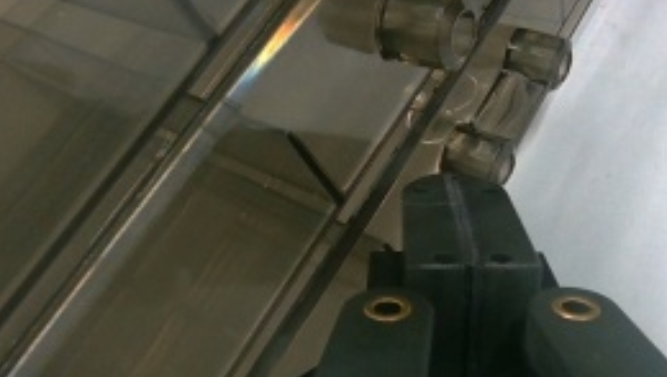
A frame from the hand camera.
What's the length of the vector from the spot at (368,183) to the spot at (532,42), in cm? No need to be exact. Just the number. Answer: 5
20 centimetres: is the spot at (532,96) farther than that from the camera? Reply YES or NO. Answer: NO
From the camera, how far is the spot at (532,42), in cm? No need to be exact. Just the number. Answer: 11
